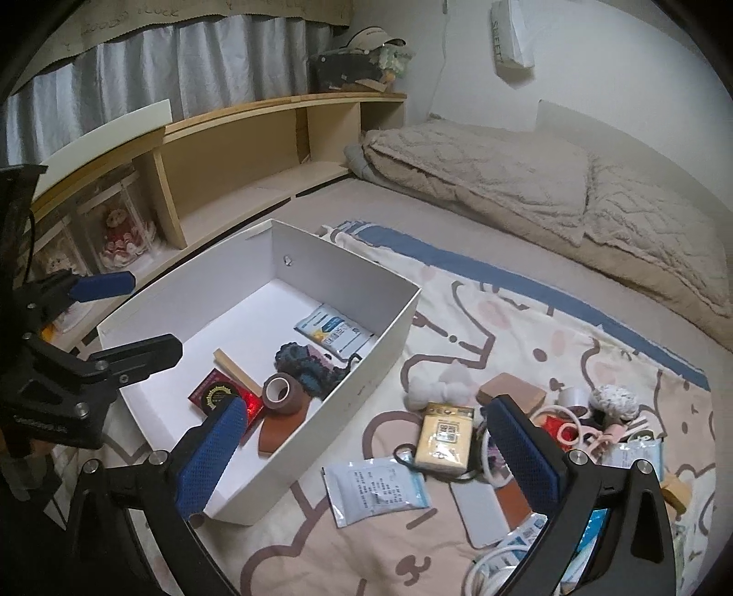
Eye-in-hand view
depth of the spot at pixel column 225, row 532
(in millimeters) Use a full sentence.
The distance between the lens and the spot at pixel column 225, row 532 is 181 millimeters.
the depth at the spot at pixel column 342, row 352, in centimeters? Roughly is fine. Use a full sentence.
From the viewpoint of this photo, the spot at pixel column 342, row 352 is 35 centimeters away.
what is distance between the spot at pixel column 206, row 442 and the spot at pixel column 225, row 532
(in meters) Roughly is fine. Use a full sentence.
The actual distance between the spot at pixel column 206, row 442 and the spot at pixel column 225, row 532 is close to 0.22 meters.
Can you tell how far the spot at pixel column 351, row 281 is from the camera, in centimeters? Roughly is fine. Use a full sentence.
The range from the camera to the spot at pixel column 351, row 281 is 37 centimeters.
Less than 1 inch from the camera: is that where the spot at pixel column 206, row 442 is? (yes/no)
no
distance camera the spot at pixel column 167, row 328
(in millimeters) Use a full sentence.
From where the picture was taken, the spot at pixel column 167, row 328 is about 318 millimeters away.
